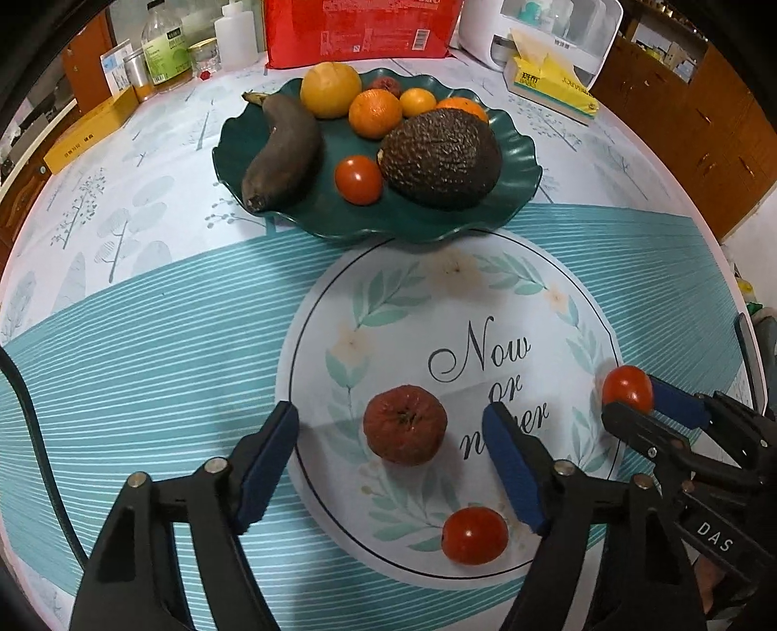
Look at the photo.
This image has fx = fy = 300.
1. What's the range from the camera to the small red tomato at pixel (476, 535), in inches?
3.6 in
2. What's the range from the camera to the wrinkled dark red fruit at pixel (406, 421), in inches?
4.1 in
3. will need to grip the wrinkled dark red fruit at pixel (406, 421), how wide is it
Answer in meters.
0.030 m
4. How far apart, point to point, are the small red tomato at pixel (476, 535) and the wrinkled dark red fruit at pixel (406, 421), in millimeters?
55 mm
